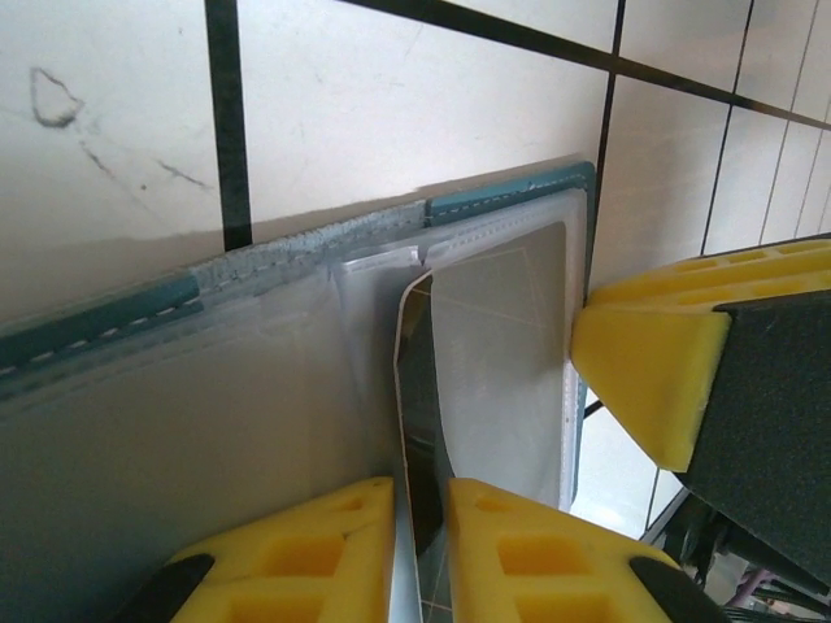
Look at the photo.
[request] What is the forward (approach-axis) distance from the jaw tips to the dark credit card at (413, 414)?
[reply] 0.2 in.
